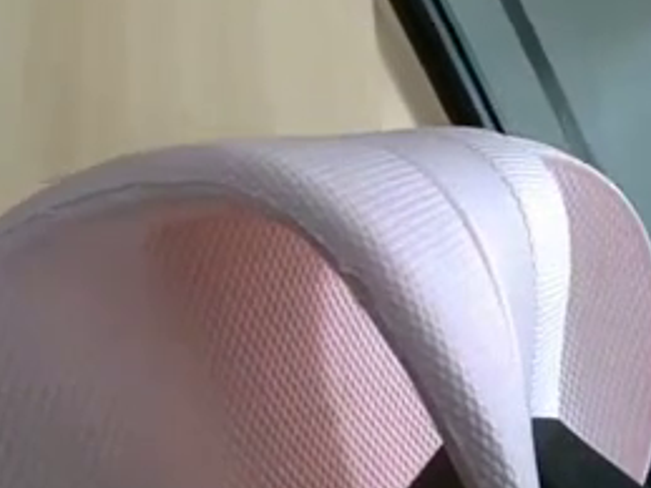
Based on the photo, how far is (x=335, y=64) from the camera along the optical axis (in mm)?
353

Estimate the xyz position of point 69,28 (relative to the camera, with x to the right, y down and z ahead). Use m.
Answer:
(-0.083, -0.070, 0.289)

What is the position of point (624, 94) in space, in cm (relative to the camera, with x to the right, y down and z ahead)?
(82.3, -41.2, 218.5)

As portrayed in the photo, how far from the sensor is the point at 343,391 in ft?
0.406

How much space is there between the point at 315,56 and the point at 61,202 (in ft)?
0.833

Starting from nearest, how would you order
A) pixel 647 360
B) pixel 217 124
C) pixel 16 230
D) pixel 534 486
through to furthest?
pixel 534 486, pixel 16 230, pixel 647 360, pixel 217 124

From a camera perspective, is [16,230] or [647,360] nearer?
[16,230]

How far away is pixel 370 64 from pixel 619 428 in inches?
9.81

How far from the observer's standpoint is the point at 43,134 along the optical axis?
0.900 feet

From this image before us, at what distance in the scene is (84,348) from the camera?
0.109 m

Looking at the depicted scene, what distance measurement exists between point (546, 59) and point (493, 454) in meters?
2.084

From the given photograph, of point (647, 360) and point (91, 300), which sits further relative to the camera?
point (647, 360)

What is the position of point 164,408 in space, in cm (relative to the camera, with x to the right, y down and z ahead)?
(-2.2, 2.3, 11.4)

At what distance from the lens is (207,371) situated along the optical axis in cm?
11.6

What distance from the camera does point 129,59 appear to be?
0.979 ft

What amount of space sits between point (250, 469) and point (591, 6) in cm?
230.0

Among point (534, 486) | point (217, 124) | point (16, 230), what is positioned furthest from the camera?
point (217, 124)

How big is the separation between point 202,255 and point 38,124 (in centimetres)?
18.2

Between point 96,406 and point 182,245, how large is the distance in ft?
0.078

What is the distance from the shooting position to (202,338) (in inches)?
4.54

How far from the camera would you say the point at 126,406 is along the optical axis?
11.2cm

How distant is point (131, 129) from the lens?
0.959 feet

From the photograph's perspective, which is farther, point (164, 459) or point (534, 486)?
point (164, 459)
